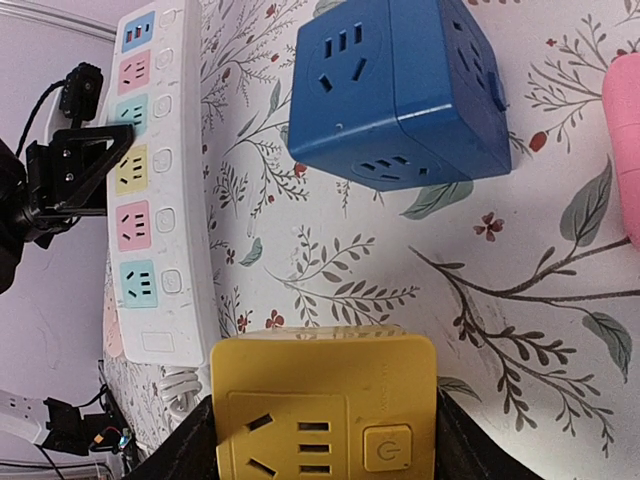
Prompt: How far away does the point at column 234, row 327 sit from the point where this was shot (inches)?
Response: Roughly 8.9 in

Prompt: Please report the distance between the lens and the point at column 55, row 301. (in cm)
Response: Roughly 55.9 cm

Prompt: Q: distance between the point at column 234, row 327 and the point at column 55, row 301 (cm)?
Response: Roughly 60.6 cm

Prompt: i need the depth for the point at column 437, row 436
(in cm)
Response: Roughly 7.8 cm

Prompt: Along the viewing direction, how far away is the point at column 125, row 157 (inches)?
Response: Roughly 8.7 in

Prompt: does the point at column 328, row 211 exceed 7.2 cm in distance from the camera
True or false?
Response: True

